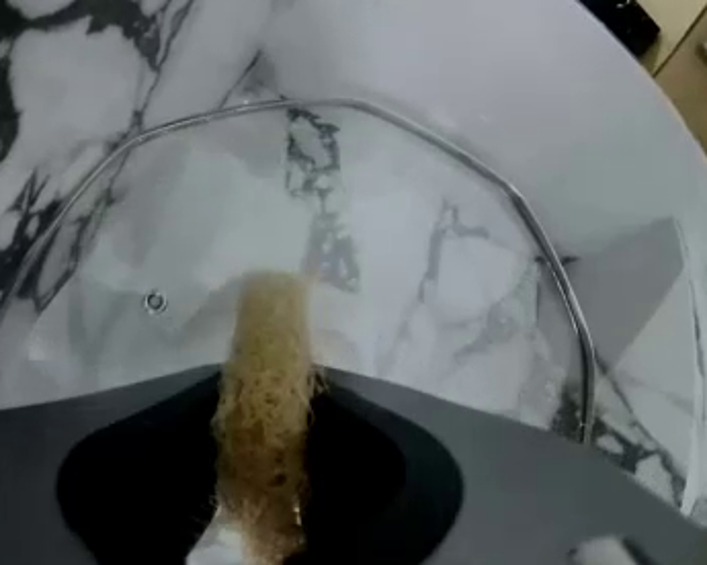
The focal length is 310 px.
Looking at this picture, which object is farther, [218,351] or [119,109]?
[218,351]

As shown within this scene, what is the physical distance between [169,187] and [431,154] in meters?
0.19

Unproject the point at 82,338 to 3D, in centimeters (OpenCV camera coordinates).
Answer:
(-13.6, 3.7, 12.4)

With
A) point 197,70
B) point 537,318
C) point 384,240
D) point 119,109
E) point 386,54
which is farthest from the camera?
point 537,318

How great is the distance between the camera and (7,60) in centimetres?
3.3

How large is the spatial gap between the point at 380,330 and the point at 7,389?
219 mm

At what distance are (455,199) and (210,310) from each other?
21.2 centimetres

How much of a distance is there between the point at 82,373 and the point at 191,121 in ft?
0.53

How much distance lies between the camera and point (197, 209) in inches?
6.48

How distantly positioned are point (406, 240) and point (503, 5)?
160 millimetres

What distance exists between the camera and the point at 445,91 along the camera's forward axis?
17.6cm

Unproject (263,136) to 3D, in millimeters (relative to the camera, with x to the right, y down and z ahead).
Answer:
(-62, -104, 197)

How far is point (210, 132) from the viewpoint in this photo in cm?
17.7

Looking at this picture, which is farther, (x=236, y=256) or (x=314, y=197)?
(x=314, y=197)

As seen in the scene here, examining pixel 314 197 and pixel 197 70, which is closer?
pixel 197 70

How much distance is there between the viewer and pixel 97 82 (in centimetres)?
6.9

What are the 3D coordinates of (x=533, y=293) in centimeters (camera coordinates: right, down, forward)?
(16.6, 1.5, 28.3)

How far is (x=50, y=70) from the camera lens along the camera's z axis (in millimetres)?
48

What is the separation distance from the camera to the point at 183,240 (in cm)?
15.8

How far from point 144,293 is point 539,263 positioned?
319mm

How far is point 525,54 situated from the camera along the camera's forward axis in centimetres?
13.8

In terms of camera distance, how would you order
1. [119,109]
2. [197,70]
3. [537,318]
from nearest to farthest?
1. [119,109]
2. [197,70]
3. [537,318]

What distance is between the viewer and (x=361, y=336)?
0.650 feet
